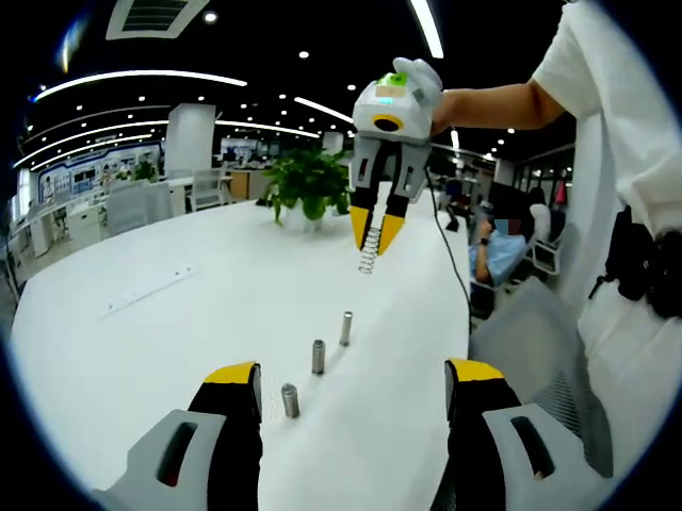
depth to the surface at column 275, row 186: 76.8 centimeters
the surface at column 494, row 340 / the surface at column 275, row 186 distance: 80.2 centimeters
the surface at column 227, row 128 to the surface at column 250, row 291 straight line: 647.4 centimeters
measured depth of the surface at column 250, row 291: 42.7 centimeters
the surface at column 298, row 415 depth value: 21.0 centimeters
measured distance the surface at column 328, row 128 to the surface at column 298, row 415: 659.5 centimeters
farther from camera (the surface at column 336, row 426 vs the surface at column 328, row 128): the surface at column 328, row 128
lens-to-surface at column 494, row 340 distance: 31.0 centimeters
